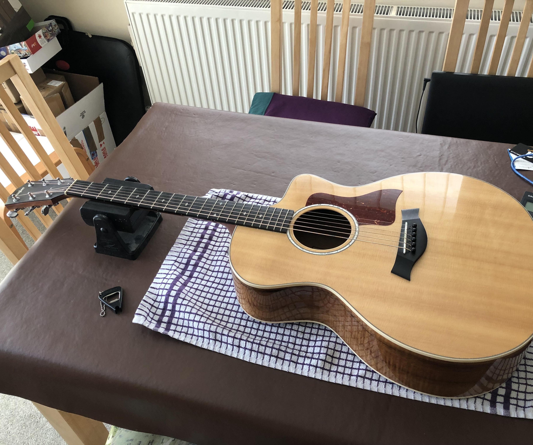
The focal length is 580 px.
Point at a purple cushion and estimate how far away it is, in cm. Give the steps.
Position in the image: (319, 111)
Edge pixels: (268, 104), (373, 117)
Size in pixels = sqrt((373 - 268)**2 + (117 - 104)**2) = 106 px
Physical size ~ 32.5 cm
Depth = focal length * physical size / size in pixels = 580 * 32.5 / 106 = 177.8 cm
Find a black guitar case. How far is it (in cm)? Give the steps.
Position in the image: (106, 70)
Edge pixels: (57, 15), (140, 118)
Size in pixels = sqrt((140 - 57)**2 + (118 - 15)**2) = 132 px
Physical size ~ 52.7 cm
Depth = focal length * physical size / size in pixels = 580 * 52.7 / 132 = 231.6 cm
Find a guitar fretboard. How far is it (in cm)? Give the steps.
Position in the image: (185, 205)
Edge pixels: (68, 187), (289, 221)
Size in pixels = sqrt((289 - 68)**2 + (221 - 187)**2) = 224 px
Physical size ~ 48.5 cm
Depth = focal length * physical size / size in pixels = 580 * 48.5 / 224 = 125.6 cm
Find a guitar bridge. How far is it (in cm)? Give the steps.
Position in the image: (409, 243)
Edge pixels: (403, 277), (415, 208)
Size in pixels = sqrt((415 - 403)**2 + (277 - 208)**2) = 70 px
Physical size ~ 13.6 cm
Depth = focal length * physical size / size in pixels = 580 * 13.6 / 70 = 112.7 cm
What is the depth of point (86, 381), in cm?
112.8
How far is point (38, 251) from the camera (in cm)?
130.8
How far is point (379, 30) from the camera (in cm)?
191.9
